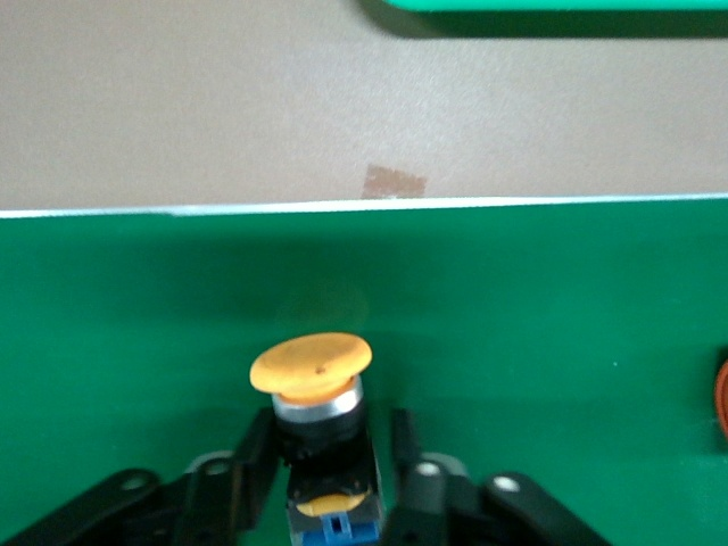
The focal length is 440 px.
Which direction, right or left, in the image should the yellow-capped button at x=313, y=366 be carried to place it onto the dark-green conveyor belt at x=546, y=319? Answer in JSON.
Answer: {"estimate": "right"}
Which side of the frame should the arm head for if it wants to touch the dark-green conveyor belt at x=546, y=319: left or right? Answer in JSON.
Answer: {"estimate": "right"}
